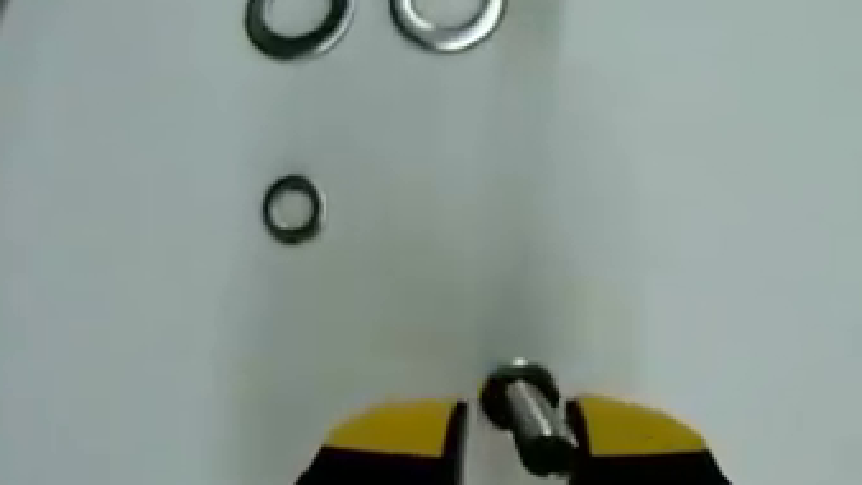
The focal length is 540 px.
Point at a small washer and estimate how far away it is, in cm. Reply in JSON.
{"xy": [422, 31], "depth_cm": 15.3}
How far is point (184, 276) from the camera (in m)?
0.133
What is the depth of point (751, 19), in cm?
16.3
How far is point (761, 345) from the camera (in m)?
0.139
